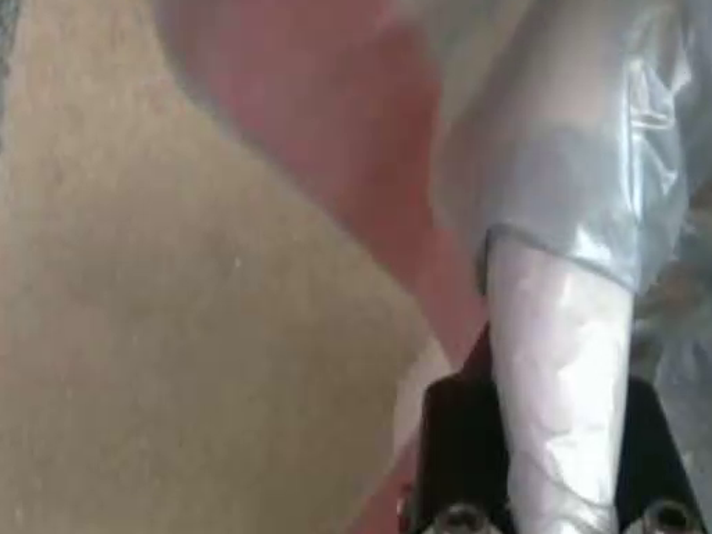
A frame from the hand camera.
- camera proximity the bag at (561, 409) vs point (43, 196): the bag at (561, 409)
- viewer distance to point (208, 273): 423 mm
- point (195, 142) z distance from camera: 446 mm
- depth to point (18, 405): 398 mm
- line length point (342, 418) to the bag at (561, 409): 313 mm
- range point (18, 405) to point (43, 196): 94 mm
- estimated depth of point (106, 262): 422 mm
